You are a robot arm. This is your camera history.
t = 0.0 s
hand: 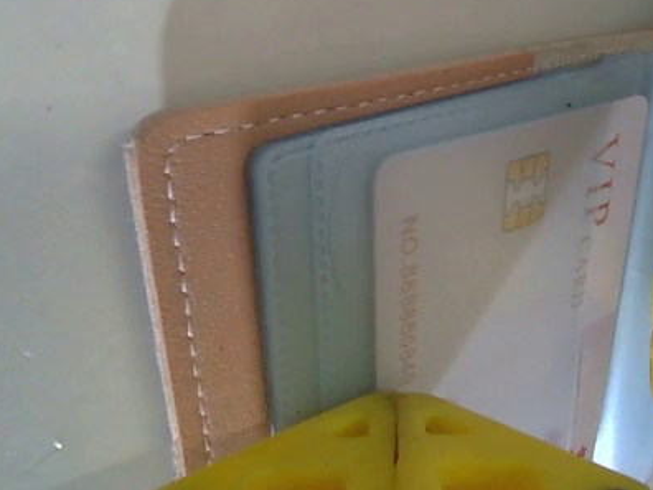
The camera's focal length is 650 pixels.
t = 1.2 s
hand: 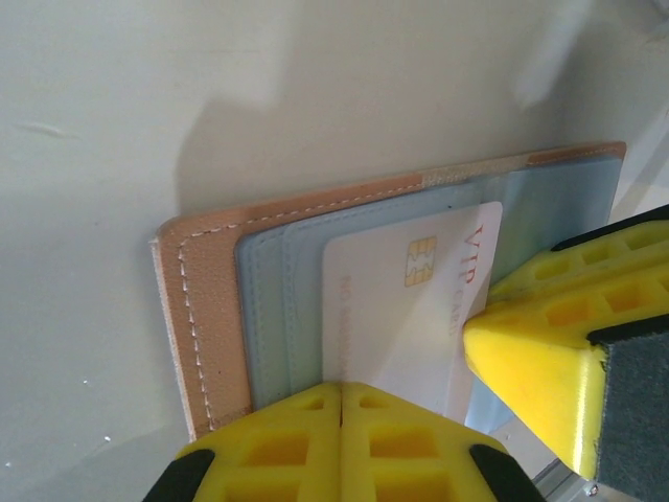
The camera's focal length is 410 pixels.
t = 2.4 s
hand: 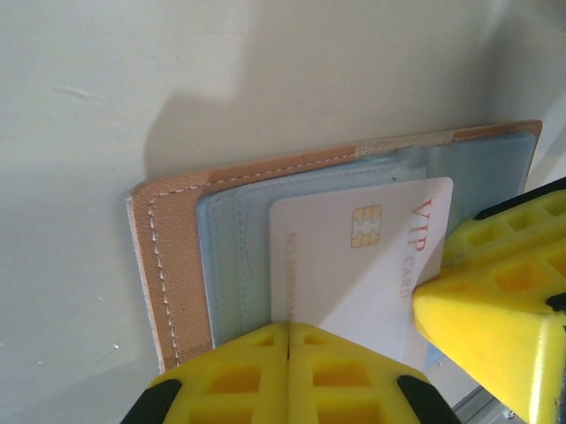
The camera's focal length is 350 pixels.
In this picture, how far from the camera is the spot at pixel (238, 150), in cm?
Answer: about 7.7cm
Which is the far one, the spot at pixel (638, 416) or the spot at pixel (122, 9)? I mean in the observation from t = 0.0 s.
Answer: the spot at pixel (638, 416)
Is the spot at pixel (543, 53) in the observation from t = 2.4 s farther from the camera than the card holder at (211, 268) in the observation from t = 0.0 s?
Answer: yep
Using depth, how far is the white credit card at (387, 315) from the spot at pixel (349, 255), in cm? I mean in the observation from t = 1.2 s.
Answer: about 2.0cm
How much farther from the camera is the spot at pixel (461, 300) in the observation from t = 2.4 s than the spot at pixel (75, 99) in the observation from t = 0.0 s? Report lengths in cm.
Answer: 2.6cm
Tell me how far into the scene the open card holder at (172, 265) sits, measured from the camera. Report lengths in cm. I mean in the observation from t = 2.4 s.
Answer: about 7.3cm
